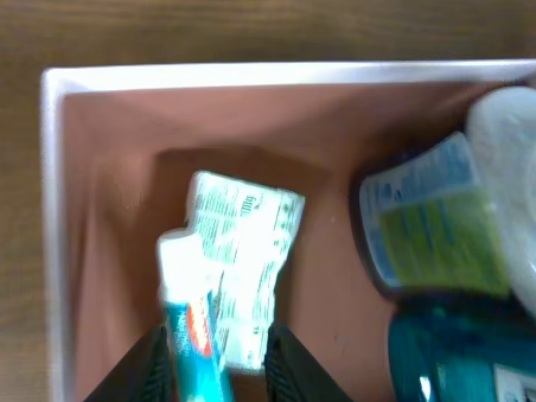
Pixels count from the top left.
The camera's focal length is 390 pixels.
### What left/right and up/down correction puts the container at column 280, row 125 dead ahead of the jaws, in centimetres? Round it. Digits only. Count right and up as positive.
[3, 3]

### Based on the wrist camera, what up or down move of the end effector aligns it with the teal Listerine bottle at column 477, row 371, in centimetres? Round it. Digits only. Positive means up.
-6

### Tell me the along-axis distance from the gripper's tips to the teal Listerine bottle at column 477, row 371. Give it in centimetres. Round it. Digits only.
4

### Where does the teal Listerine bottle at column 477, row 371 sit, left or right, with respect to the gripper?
right

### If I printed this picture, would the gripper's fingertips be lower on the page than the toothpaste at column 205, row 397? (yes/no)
no

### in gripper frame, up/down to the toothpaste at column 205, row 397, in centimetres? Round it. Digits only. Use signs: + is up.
-4

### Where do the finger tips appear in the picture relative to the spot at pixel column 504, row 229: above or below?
below

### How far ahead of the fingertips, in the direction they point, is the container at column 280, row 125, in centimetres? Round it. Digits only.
11

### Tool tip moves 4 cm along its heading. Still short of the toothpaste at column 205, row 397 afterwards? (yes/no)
no

